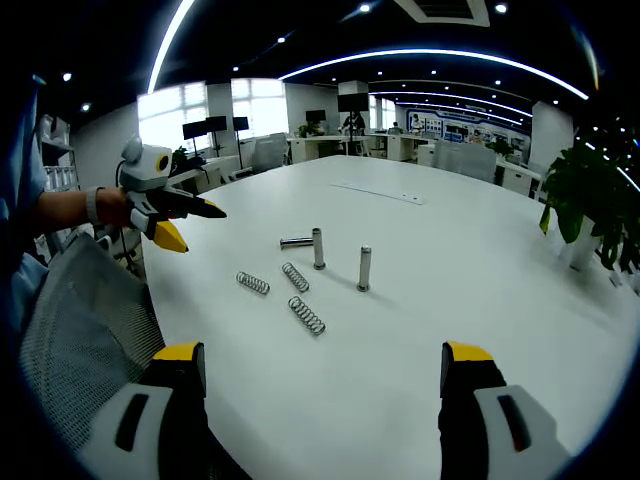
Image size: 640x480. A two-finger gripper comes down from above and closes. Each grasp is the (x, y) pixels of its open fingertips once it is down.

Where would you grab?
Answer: [[291, 326], [320, 308]]

